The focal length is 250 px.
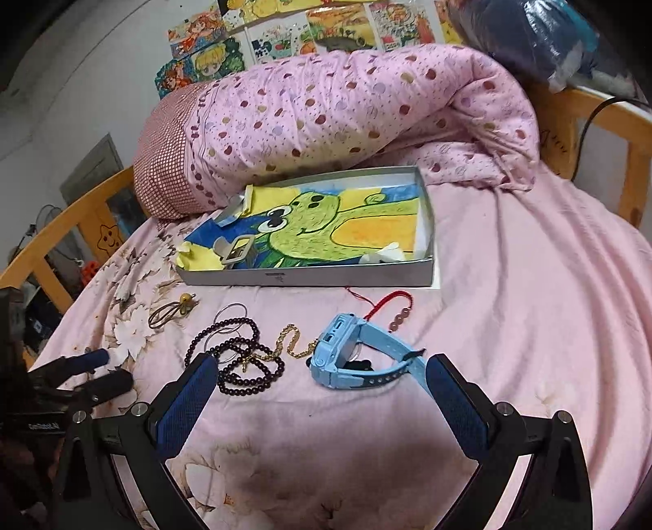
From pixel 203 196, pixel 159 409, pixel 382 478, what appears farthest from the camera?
pixel 203 196

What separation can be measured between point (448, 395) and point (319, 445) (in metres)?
0.105

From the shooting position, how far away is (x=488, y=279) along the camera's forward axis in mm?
203

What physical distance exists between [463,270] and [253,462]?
255 millimetres

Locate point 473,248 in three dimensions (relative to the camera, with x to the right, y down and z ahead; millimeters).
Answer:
(170, -41, 243)

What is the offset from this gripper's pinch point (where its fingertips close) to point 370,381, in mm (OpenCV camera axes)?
(33, 31, 33)

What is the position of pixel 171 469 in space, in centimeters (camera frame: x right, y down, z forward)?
(-12.5, 15.4, 13.7)

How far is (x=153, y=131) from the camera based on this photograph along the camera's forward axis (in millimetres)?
462

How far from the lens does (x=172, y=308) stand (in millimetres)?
306

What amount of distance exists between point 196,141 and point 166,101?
1.067 ft

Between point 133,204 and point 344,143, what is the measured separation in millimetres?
1589

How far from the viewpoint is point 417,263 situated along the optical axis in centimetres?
21.4

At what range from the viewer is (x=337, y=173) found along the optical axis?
41.7cm

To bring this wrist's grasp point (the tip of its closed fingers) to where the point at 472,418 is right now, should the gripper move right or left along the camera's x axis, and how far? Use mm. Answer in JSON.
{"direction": "right", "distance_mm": 48}

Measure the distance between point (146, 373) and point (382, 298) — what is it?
274 mm

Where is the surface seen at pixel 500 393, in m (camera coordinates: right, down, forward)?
(0.123, 0.075, 0.129)

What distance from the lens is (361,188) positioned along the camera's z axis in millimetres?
416

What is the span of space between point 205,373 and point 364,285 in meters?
0.187

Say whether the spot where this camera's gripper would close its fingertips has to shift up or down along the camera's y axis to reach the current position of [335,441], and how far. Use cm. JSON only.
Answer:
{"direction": "down", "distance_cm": 6.9}

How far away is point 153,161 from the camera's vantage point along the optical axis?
44.6cm

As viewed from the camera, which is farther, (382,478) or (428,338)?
(428,338)

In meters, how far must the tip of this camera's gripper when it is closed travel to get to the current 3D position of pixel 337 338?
0.040

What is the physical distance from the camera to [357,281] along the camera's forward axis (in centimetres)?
24.8

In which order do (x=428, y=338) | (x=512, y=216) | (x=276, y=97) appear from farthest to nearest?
(x=276, y=97) > (x=512, y=216) > (x=428, y=338)

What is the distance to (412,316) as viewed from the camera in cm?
20.9

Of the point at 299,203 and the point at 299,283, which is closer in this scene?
the point at 299,283

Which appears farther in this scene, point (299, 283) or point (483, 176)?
point (483, 176)
